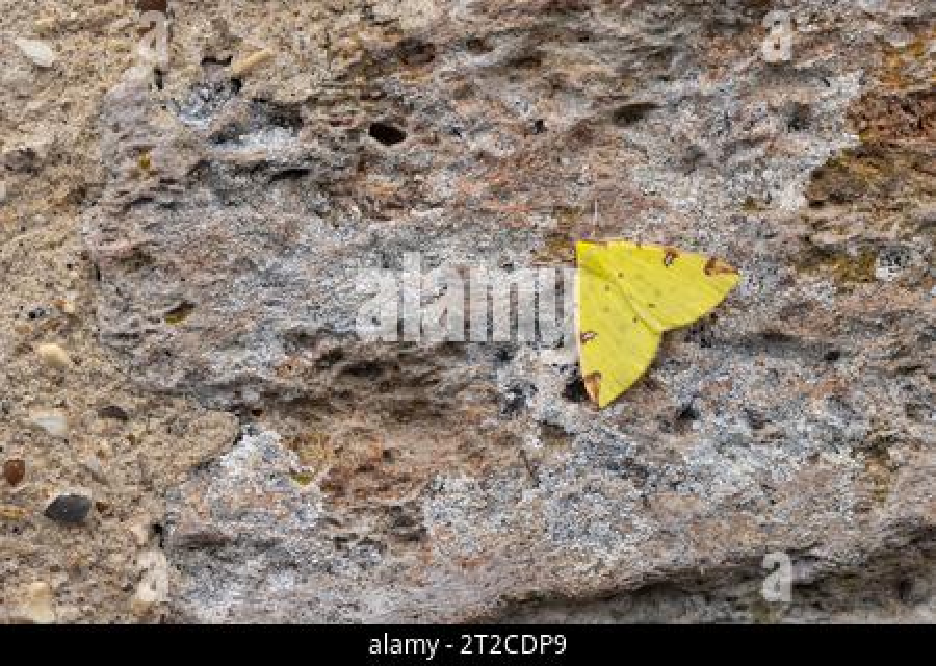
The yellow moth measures 2.1 centimetres across.
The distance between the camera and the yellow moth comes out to 24.6 centimetres.
